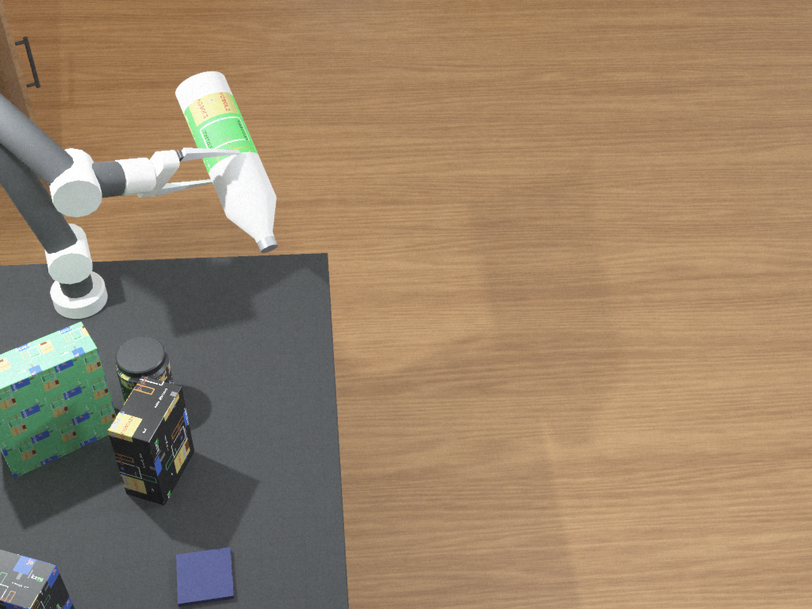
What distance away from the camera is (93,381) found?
4.951 ft

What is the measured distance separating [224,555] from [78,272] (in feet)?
1.807

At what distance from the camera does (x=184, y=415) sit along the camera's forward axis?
1511 mm

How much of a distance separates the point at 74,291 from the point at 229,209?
1.029ft

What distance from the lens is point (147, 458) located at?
1.439m

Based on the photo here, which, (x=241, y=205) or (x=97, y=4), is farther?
(x=97, y=4)

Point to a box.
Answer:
(51, 399)

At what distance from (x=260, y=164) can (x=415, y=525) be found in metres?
0.922

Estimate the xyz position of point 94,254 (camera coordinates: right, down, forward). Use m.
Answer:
(-0.830, -0.134, 2.745)

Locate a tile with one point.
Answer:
[204, 576]

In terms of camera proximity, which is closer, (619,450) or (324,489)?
(324,489)

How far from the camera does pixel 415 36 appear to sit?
351.1 centimetres

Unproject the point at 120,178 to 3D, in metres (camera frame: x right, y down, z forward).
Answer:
(-0.428, -0.188, 1.543)

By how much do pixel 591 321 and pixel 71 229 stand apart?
1416 mm

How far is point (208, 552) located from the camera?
1467 mm

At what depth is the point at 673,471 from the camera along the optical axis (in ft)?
7.688

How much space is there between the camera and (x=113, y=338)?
1742mm

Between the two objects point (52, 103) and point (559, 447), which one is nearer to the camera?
point (559, 447)

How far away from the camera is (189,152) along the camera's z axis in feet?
5.188
